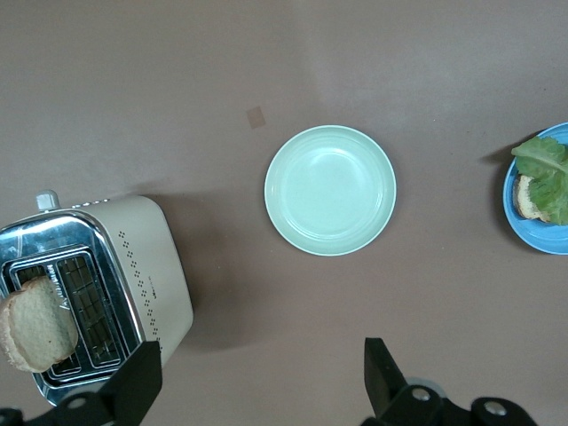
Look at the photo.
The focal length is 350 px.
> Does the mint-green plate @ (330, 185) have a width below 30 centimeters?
yes
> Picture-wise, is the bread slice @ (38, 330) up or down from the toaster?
down
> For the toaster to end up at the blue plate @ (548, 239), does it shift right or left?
right
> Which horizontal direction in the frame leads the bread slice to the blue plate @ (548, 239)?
right
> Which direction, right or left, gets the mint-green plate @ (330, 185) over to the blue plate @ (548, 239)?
right
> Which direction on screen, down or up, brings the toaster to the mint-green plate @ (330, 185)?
up
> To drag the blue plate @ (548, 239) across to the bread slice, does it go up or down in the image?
down
